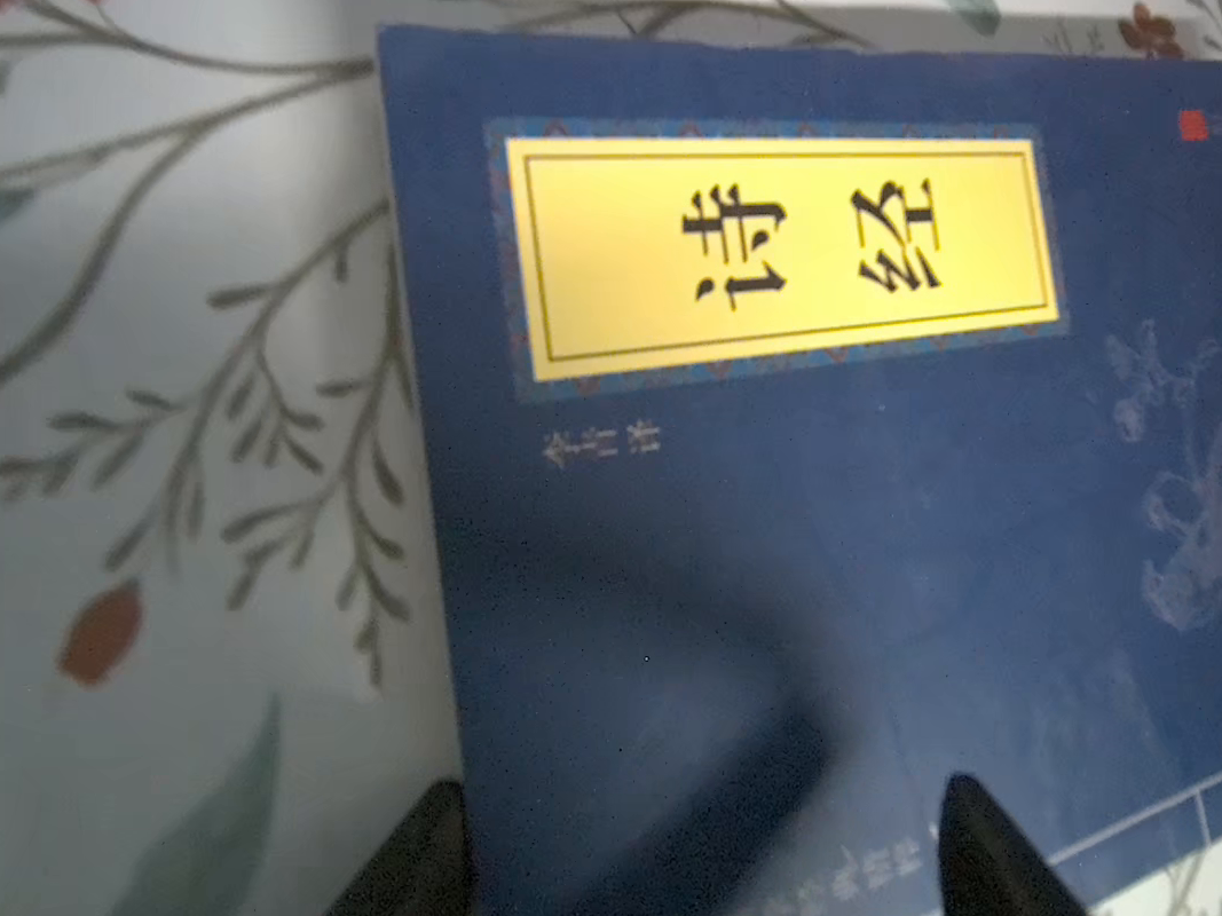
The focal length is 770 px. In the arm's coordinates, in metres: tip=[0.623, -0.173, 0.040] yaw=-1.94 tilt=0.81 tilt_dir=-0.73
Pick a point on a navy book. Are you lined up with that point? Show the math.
Navy book: pixel (885, 458)
Spot straight below the gripper: (692, 810)
Gap right in the picture ≈ 0.030 m
Gap up in the picture ≈ 0.044 m
Picture right, in the arm's axes = (cos(yaw), sin(yaw)) = (cos(-1.94), sin(-1.94)) = (-0.361, -0.933)
Picture up, in the arm's axes = (-sin(yaw), cos(yaw)) = (0.933, -0.361)
Move = gap right · picture right + gap up · picture up = 0.030 · (-0.361, -0.933) + 0.044 · (0.933, -0.361) = (0.030, -0.044) m
Target = tip + move = (0.623, -0.173) + (0.030, -0.044) = (0.653, -0.217) m
Distance to move = √(0.030² + (-0.044)²) = 0.053 m
Lined up (within 0.02 m)? 0.053 ≥ 0.02, so no
